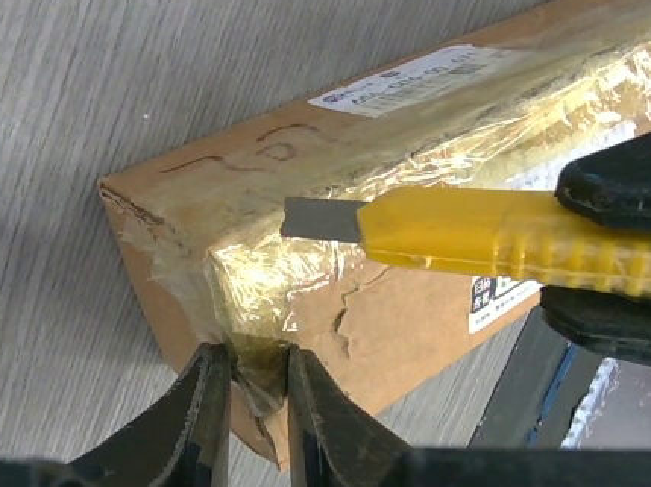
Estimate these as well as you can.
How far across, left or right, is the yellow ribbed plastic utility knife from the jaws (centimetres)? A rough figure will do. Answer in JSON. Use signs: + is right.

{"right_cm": 4}

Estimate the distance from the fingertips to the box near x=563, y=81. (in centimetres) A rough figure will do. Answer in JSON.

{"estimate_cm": 11}

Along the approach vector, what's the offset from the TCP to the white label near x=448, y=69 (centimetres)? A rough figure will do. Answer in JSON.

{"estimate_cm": 10}

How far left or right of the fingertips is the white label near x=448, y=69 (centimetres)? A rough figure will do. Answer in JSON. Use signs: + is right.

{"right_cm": 6}

